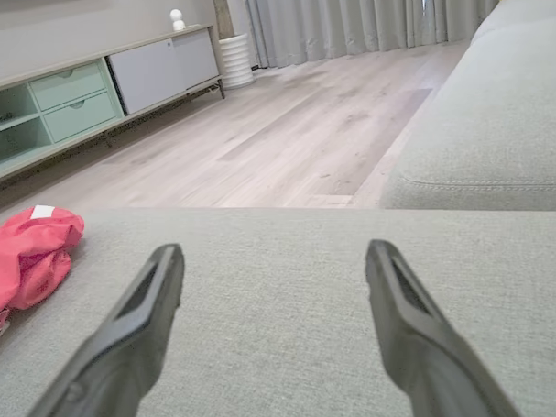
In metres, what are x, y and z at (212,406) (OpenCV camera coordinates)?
(-0.036, 0.108, 0.242)

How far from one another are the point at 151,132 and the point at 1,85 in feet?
2.963

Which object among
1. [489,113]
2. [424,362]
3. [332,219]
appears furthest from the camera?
[489,113]

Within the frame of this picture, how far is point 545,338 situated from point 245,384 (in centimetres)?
16.3

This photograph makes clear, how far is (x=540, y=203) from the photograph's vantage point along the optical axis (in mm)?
494

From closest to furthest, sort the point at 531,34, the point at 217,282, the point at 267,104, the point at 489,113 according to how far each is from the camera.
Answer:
the point at 217,282, the point at 489,113, the point at 531,34, the point at 267,104

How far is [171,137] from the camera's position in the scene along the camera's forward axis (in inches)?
98.60

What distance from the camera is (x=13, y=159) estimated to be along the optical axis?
6.495 ft

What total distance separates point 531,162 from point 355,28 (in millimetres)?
3420

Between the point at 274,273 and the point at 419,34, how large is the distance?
353.0 centimetres

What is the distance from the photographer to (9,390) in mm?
290

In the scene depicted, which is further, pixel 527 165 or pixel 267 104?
pixel 267 104

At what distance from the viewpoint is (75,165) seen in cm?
237.5

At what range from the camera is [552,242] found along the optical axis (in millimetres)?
322

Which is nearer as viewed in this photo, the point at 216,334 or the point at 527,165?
the point at 216,334

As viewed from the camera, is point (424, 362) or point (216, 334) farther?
point (216, 334)

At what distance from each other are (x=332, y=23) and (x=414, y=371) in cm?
393.4

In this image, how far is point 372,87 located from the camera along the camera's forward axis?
255.6cm

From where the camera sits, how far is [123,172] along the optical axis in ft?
6.750

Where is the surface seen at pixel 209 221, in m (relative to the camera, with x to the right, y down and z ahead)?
(-0.075, 0.014, 0.487)

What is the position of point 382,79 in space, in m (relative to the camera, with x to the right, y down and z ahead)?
(0.610, -0.756, 2.681)

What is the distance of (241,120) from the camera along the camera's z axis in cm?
247.8

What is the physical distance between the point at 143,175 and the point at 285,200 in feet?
2.736
